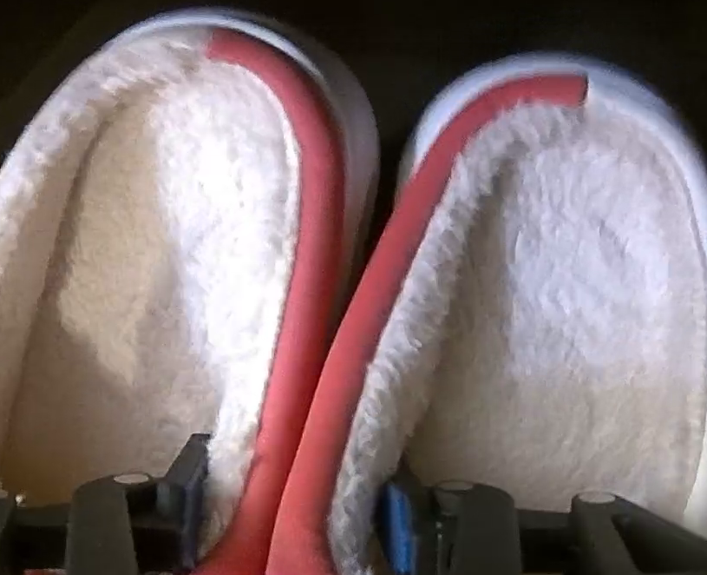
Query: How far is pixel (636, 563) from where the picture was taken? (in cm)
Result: Close to 8 cm.
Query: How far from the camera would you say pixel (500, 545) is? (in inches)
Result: Around 3 in.
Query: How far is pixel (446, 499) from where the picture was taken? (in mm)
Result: The depth is 97 mm.
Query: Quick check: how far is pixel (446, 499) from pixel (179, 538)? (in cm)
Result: That's roughly 4 cm.
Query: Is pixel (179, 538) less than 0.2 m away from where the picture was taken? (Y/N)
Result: Y
